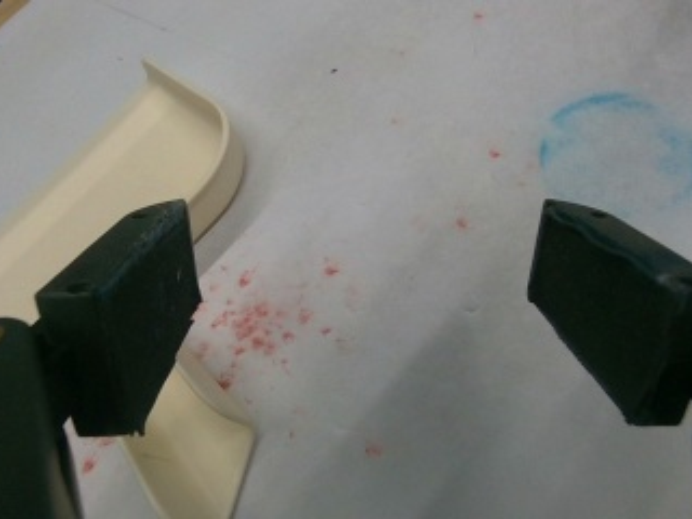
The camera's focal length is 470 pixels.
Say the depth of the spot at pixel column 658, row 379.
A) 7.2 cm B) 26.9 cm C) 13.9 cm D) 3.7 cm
A
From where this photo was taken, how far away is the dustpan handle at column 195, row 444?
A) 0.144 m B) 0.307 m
A
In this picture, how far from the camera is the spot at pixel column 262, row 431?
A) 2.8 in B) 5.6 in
B
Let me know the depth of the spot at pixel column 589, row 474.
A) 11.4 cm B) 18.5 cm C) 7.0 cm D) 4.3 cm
A
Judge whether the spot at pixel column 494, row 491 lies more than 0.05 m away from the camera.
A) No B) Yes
B
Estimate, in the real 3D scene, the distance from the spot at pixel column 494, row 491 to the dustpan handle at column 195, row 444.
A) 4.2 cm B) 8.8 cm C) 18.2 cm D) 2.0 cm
B
